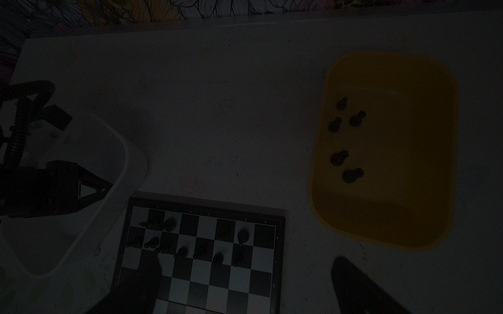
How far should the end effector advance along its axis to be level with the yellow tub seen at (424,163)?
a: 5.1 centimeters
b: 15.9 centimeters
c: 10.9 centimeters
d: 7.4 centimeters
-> b
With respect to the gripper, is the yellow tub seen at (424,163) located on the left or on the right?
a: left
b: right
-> b
